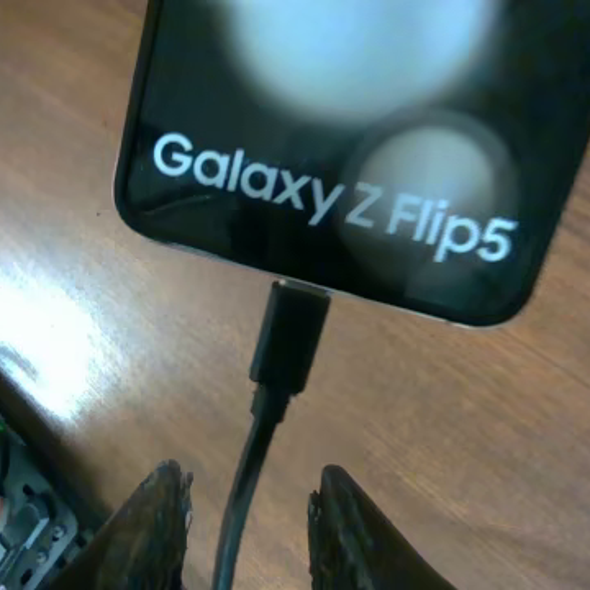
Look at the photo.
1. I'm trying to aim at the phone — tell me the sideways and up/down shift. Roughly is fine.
0.02 meters right, 0.06 meters up
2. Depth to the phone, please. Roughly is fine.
About 0.08 meters
